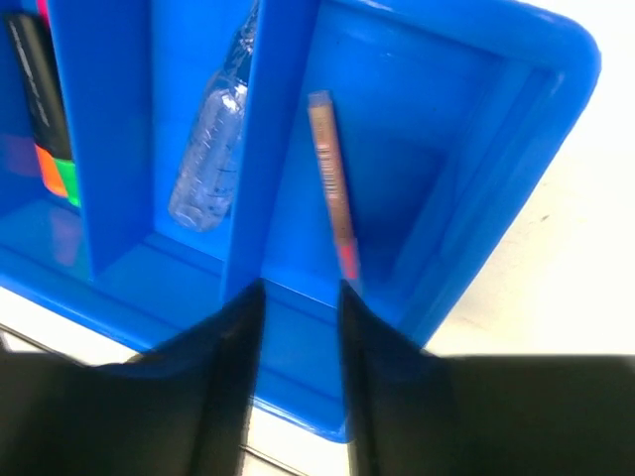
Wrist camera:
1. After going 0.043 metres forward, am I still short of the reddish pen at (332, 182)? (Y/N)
Y.
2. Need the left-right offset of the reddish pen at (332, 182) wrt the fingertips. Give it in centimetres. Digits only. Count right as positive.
+1.4
